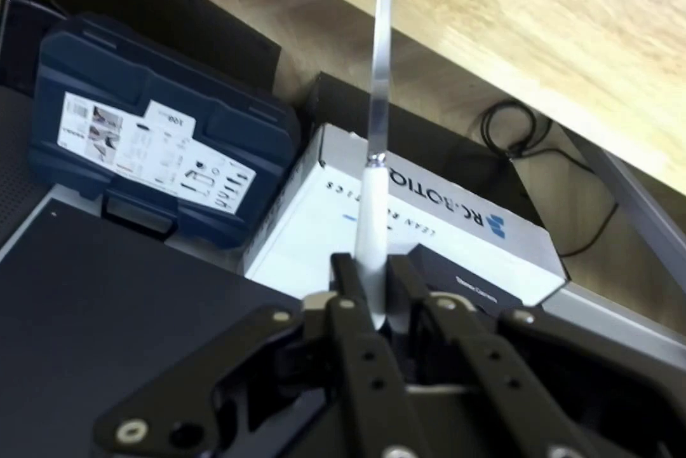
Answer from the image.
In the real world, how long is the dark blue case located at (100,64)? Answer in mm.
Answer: 369 mm
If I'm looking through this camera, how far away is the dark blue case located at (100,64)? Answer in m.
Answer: 0.617 m
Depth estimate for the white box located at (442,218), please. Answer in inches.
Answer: 25.3 in
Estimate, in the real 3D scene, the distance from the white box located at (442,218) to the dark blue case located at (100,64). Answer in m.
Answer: 0.504 m
